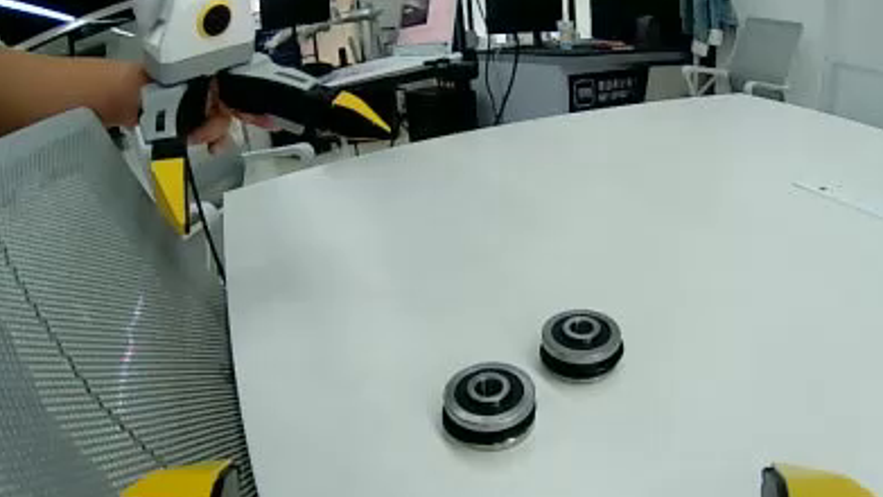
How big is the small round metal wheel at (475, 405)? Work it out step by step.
Actual size ≈ 4.0 cm
Edge pixels: (443, 405), (534, 405)
Size in the image = 534 − 443 = 91 px
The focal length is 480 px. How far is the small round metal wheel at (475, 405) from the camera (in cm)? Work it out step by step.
Depth = focal length × actual size / size in the image = 480 × 4.0 / 91 = 21.1 cm
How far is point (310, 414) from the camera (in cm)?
22.3
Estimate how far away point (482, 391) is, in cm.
21.0
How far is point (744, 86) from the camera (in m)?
2.098
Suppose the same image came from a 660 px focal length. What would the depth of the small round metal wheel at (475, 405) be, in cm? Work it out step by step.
Depth = focal length × actual size / size in the image = 660 × 4.0 / 91 = 29.0 cm
